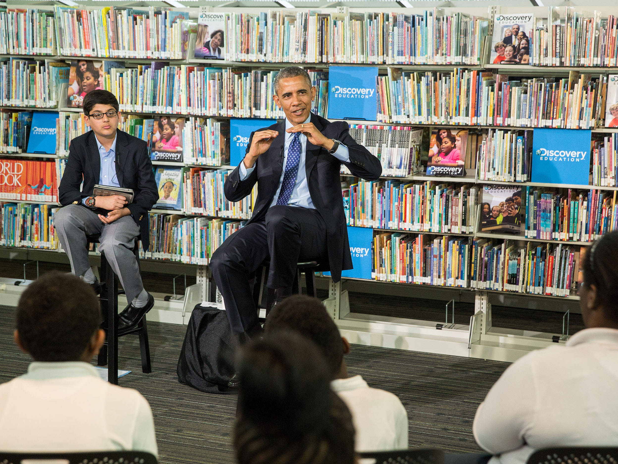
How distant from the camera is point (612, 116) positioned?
12.5 feet

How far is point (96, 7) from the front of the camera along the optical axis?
4773 millimetres

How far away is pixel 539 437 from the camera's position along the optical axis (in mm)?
1364

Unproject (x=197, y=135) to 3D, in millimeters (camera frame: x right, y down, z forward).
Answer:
(-770, -662, 4645)

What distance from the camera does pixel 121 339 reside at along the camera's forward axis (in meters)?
4.40

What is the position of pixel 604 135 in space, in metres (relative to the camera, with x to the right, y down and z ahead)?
(1.76, -0.58, 3.98)

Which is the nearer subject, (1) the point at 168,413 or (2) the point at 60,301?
(2) the point at 60,301

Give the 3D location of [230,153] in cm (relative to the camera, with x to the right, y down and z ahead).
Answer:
(-54, -54, 461)

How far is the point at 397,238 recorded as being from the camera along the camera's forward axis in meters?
4.33

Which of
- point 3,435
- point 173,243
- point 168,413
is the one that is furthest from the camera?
point 173,243

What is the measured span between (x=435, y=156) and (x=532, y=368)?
2.96m

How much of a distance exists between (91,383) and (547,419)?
36.0 inches

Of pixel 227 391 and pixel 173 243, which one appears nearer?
pixel 227 391

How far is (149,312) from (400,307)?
1.87m

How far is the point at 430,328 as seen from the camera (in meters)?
4.29

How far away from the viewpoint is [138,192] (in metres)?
3.88

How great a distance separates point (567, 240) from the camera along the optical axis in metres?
4.01

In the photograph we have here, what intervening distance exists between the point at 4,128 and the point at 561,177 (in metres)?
3.98

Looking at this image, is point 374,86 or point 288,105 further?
point 374,86

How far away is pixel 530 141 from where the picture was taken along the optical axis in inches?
156

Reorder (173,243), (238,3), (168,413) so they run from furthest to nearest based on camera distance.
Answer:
1. (238,3)
2. (173,243)
3. (168,413)

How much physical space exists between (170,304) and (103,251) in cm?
133

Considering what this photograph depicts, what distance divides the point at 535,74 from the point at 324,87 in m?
1.39
